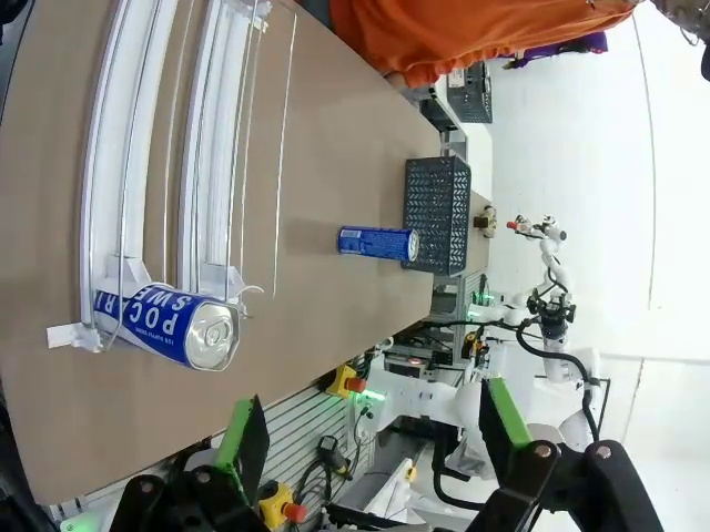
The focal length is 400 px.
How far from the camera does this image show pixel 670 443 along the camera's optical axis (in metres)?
3.468

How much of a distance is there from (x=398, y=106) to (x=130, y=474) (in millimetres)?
894

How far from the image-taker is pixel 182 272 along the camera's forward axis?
38.5 centimetres

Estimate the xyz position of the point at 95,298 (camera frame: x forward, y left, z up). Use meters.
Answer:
(0.292, 0.229, -0.010)

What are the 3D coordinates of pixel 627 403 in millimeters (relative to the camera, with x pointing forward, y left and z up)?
(3738, -2998, -1332)

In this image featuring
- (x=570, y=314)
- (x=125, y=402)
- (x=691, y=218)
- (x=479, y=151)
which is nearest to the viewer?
(x=125, y=402)

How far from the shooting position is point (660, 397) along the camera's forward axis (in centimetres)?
354.3

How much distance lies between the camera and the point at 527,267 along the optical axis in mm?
4014

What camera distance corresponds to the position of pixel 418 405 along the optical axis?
1.073 m

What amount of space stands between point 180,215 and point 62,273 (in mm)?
141

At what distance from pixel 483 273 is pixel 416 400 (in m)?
2.448

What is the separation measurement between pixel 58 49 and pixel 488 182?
134.14 inches

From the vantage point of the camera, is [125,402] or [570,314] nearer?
[125,402]

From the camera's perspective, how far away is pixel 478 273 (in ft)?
10.182

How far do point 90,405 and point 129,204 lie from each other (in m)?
0.187

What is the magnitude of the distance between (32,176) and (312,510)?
1.006 m

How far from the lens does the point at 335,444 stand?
987 mm

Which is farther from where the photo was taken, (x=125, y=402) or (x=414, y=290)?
(x=414, y=290)

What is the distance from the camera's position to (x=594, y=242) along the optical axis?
3.850 m

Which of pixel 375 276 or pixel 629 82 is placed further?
pixel 629 82

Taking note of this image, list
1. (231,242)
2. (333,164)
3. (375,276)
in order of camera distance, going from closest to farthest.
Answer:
(231,242) < (333,164) < (375,276)

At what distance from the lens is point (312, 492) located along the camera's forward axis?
95.9 centimetres

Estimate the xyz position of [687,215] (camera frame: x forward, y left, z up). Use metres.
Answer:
(3.317, -3.532, 0.775)
